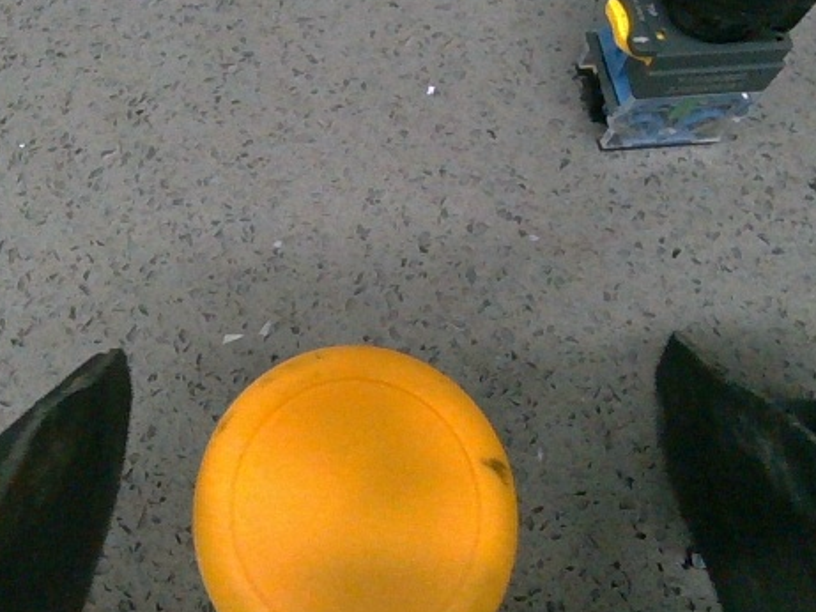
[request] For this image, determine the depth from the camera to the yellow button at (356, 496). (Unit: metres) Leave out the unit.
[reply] 0.079
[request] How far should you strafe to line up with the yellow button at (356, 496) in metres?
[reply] 0.004 left
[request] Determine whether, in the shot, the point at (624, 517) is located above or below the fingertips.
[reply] below
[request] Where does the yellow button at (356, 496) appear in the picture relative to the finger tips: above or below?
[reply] below
